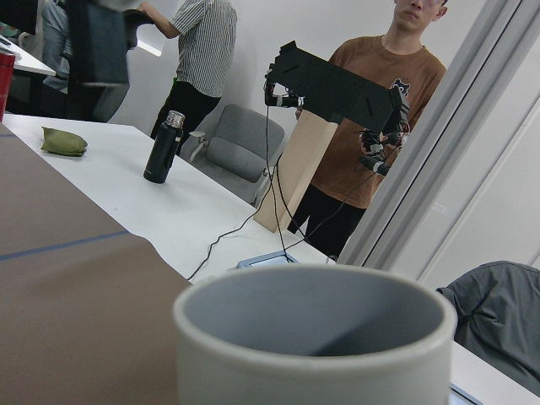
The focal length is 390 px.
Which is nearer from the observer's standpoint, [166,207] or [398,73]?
[166,207]

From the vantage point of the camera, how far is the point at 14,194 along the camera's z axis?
687mm

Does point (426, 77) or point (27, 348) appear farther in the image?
point (426, 77)

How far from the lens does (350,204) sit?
1.574 meters

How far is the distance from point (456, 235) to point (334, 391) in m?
2.367

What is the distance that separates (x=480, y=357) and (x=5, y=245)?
4.191 ft

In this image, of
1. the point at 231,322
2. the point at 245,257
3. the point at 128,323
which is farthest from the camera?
the point at 245,257

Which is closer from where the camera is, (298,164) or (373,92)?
(373,92)

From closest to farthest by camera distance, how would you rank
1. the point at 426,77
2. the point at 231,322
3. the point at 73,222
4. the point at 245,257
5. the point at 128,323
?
the point at 231,322 < the point at 128,323 < the point at 73,222 < the point at 245,257 < the point at 426,77

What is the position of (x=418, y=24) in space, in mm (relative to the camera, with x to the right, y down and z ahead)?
(563, -675, 1491)

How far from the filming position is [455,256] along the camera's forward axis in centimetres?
222.9

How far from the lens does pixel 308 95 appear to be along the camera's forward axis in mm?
1169

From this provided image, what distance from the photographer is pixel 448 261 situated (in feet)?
7.377

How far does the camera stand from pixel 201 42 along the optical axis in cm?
222.9

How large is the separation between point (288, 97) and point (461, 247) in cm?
153.8

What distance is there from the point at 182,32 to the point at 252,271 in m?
2.297

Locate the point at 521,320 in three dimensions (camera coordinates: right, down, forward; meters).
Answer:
(0.778, 0.369, 1.205)

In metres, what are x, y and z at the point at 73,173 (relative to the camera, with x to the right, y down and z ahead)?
(-0.535, -0.075, 1.058)

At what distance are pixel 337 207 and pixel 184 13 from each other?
1.415m

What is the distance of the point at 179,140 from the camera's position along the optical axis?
3.943ft

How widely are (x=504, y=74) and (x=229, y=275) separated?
1.280 feet

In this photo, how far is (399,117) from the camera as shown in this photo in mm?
1070

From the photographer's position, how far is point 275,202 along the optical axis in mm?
1253
